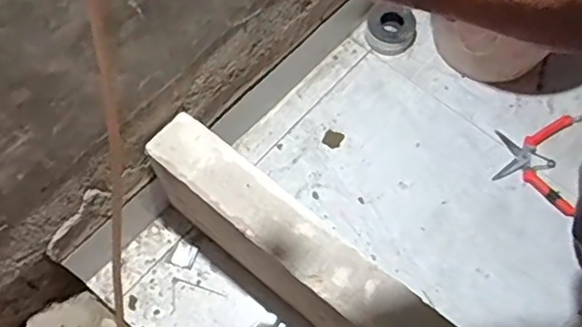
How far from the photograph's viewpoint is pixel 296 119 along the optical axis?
1.001 metres

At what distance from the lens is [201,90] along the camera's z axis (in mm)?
794

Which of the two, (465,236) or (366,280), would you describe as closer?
(366,280)

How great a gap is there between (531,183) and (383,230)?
0.258 metres

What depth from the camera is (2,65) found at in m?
0.507

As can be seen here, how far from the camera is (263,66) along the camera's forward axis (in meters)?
0.895

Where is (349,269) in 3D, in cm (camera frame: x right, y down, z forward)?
(6.7, 12.2, 68.3)

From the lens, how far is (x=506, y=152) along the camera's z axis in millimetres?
984

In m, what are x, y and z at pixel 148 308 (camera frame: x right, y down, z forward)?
(-0.204, 0.210, 0.862)

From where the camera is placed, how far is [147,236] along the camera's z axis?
91.5 centimetres

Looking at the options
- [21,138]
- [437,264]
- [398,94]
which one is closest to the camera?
[21,138]

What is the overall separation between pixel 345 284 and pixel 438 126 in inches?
16.99

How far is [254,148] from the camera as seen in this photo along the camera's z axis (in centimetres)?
97.9

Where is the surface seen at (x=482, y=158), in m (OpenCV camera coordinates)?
(0.317, -0.009, 0.979)

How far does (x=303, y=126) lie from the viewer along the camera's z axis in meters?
0.998

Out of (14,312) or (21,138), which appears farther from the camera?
(14,312)

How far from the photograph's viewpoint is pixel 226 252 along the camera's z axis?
90.8cm

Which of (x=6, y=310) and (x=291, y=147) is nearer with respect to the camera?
(x=6, y=310)

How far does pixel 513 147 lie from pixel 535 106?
11.1 cm

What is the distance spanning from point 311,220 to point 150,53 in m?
0.266

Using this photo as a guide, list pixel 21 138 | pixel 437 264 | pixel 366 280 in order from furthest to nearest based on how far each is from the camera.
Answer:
1. pixel 437 264
2. pixel 366 280
3. pixel 21 138

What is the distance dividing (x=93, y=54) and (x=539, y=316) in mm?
711

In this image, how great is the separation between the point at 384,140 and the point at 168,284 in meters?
0.414
